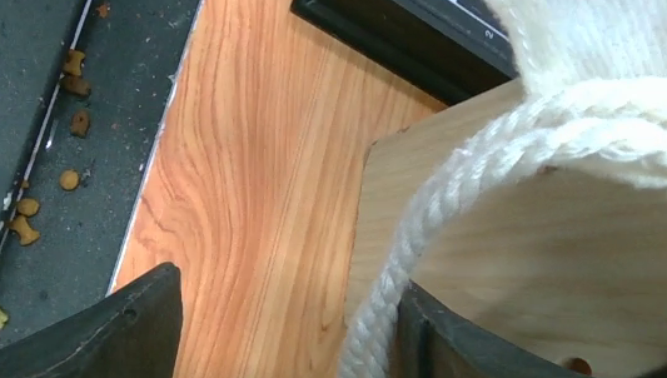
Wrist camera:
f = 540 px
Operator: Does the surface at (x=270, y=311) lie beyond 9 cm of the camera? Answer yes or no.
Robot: Yes.
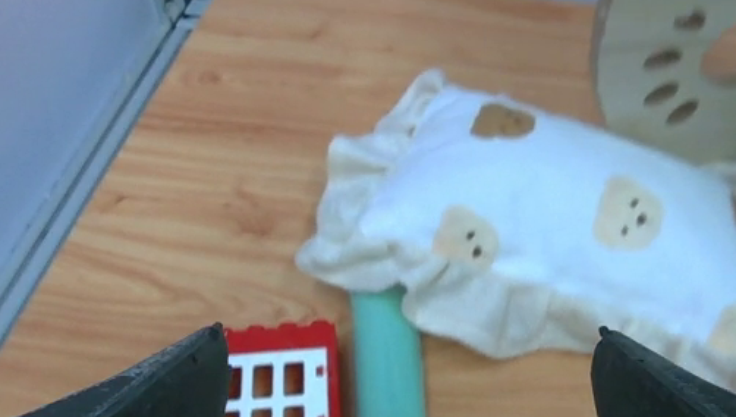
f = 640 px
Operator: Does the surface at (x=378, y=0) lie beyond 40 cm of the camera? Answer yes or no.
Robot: Yes.
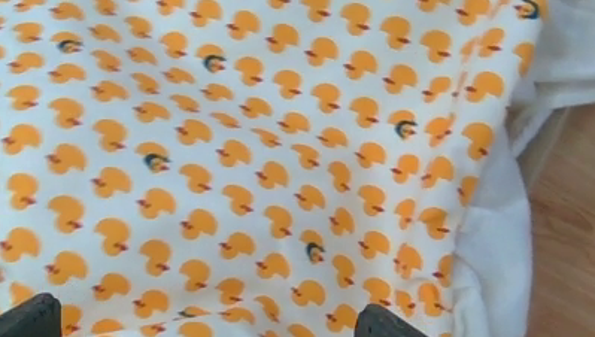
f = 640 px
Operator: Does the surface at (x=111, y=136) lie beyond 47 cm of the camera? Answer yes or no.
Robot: No.
